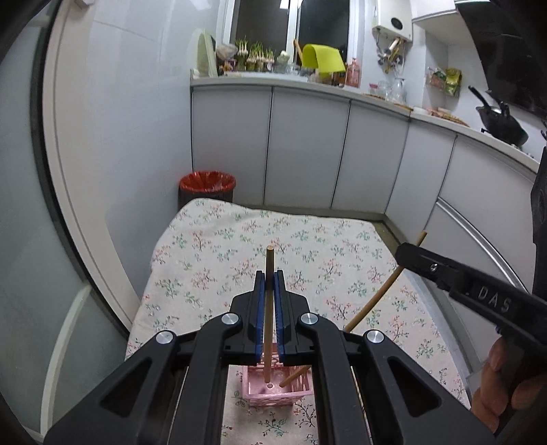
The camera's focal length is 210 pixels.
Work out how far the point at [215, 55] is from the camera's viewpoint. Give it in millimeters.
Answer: ~1099 mm
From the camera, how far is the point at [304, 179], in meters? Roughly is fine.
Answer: ~1.12 m
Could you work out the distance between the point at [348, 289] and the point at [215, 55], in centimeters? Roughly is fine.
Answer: ~161 cm
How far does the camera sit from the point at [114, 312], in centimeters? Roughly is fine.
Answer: ~26 cm
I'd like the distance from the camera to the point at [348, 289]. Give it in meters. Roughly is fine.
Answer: ~0.43 m
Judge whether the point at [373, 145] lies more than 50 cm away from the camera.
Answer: yes
